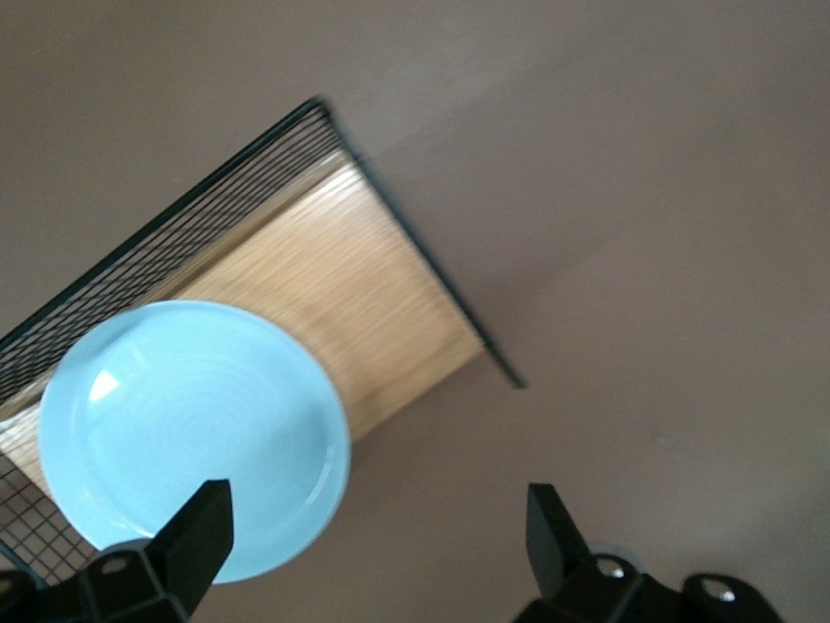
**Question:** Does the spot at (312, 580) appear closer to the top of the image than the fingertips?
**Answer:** no

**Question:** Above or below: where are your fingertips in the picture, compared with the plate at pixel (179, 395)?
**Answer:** below

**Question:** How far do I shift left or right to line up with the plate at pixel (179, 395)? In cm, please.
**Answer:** 13.2 left

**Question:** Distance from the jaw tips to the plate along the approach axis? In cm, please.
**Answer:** 14.0

